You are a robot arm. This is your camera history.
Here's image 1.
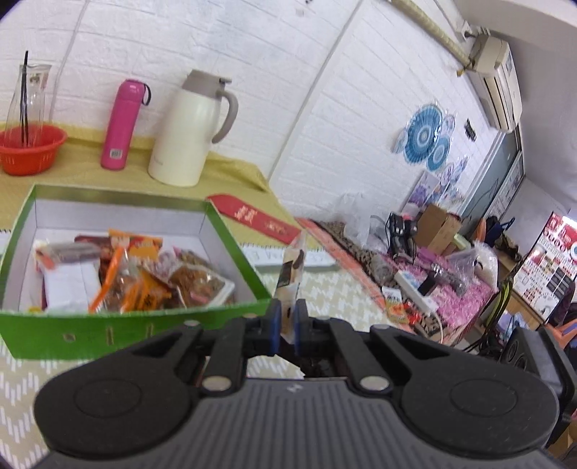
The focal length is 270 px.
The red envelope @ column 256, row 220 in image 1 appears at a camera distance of 57.7 centimetres.
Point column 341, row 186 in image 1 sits 102.0 centimetres from the camera.
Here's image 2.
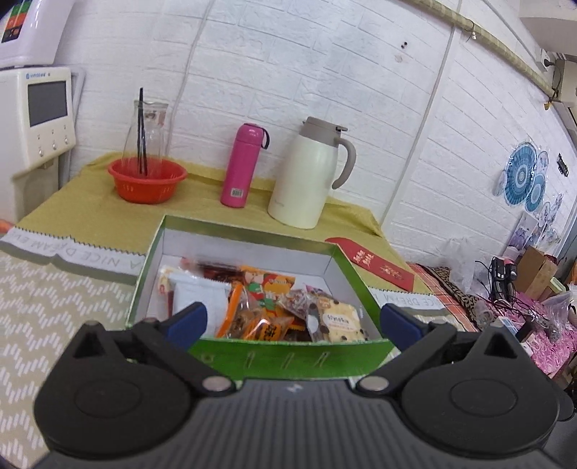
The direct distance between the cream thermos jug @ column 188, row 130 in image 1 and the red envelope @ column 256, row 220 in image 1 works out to 24.7 centimetres.
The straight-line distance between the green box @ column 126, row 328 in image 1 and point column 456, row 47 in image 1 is 138.2 centimetres.
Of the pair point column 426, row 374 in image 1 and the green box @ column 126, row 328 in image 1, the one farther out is the green box @ column 126, row 328 in image 1.
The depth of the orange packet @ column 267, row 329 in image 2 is 24.2 centimetres.
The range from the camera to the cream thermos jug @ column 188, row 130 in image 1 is 49.4 centimetres.
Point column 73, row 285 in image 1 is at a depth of 18.1 centimetres.
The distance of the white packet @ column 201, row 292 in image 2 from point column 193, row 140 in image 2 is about 46.2 centimetres.
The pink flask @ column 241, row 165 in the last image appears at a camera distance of 58.4 centimetres.
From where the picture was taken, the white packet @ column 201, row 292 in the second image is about 28.1 centimetres away.
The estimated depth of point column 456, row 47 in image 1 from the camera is 78.9 centimetres.
